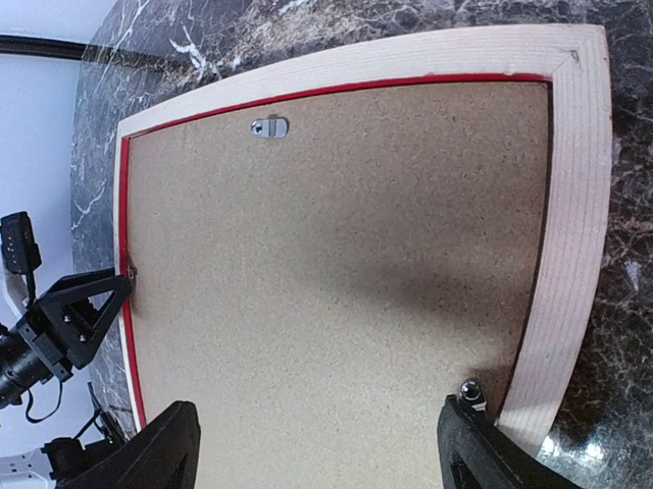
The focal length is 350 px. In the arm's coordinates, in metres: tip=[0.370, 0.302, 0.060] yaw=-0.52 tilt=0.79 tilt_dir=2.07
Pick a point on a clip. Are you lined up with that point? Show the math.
Clip: pixel (469, 389)
Spot straight below the gripper: (377, 384)
Error right in the picture: about 0.033 m
Error up in the picture: about 0.006 m
Picture right, in the arm's axes = (cos(yaw), sin(yaw)) = (cos(-0.52), sin(-0.52)) = (0.868, -0.497)
Picture up, in the arm's axes = (-sin(yaw), cos(yaw)) = (0.497, 0.868)
Move = error right * picture right + error up * picture up = 0.033 * (0.868, -0.497) + 0.006 * (0.497, 0.868) = (0.032, -0.011) m
Target = tip + move = (0.370, 0.302) + (0.032, -0.011) = (0.402, 0.291) m
Length of the move = sqrt(0.032^2 + (-0.011)^2) = 0.034 m
Lined up (within 0.02 m)? 0.034 >= 0.02, so no
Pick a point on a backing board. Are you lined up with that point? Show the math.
Backing board: pixel (337, 256)
Spot straight below the gripper: (377, 384)
Error right in the picture: about -0.018 m
Error up in the picture: about 0.046 m
Picture right, in the arm's axes = (cos(yaw), sin(yaw)) = (cos(-0.52), sin(-0.52)) = (0.868, -0.497)
Picture up, in the arm's axes = (-sin(yaw), cos(yaw)) = (0.497, 0.868)
Move = error right * picture right + error up * picture up = -0.018 * (0.868, -0.497) + 0.046 * (0.497, 0.868) = (0.007, 0.049) m
Target = tip + move = (0.370, 0.302) + (0.007, 0.049) = (0.377, 0.351) m
Length of the move = sqrt(0.007^2 + 0.049^2) = 0.049 m
Lined up (within 0.02 m)? 0.049 >= 0.02, so no
